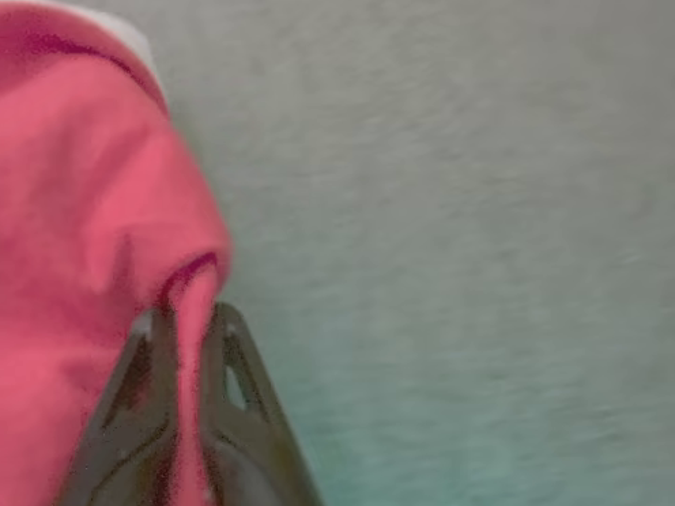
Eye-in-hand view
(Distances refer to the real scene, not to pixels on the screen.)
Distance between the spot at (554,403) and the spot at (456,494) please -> Straight line: 28 mm.
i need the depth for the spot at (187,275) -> The spot at (187,275) sits about 108 mm away.
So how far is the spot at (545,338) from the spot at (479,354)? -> About 14 mm apart.
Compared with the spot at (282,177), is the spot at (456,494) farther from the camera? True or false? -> false
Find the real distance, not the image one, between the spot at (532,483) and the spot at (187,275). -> Estimated: 73 mm.
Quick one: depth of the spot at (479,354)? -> Depth: 141 mm.
